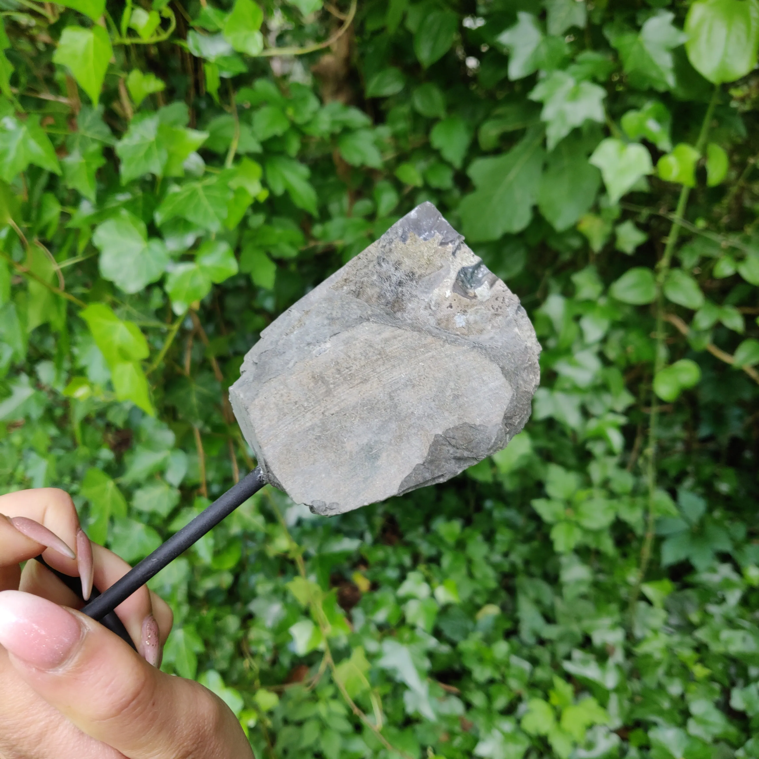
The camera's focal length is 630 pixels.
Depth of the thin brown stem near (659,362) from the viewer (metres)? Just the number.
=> 0.328
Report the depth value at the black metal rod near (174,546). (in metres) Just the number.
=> 0.166
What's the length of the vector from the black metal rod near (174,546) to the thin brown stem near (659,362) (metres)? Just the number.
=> 0.263
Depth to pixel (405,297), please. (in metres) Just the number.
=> 0.198
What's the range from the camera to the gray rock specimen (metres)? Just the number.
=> 0.184
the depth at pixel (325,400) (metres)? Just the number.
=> 0.181
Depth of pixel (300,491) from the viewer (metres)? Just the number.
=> 0.177
